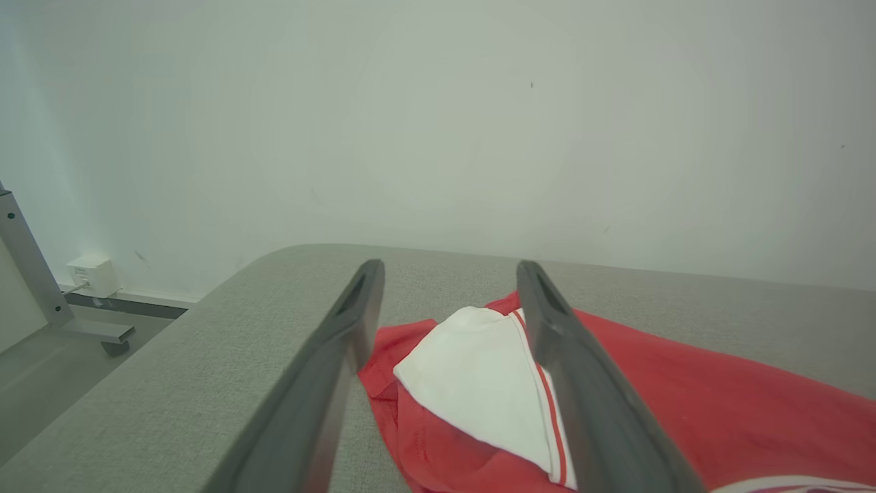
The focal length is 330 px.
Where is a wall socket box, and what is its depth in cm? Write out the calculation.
Location: (92, 271)
Opposite edges: (85, 256), (101, 297)
Size in the image = √((101 − 85)² + (297 − 256)²) = 44 px
Real size ≈ 10.7 cm
Distance = focal length × real size ÷ size in the image = 330 × 10.7 ÷ 44 = 80.2 cm
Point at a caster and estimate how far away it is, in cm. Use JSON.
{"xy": [117, 350], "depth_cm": 70.2}
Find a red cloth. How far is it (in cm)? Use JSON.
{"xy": [758, 423], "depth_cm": 20.6}
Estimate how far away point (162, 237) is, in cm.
74.8
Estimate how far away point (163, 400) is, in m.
0.249
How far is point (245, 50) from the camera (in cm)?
57.5
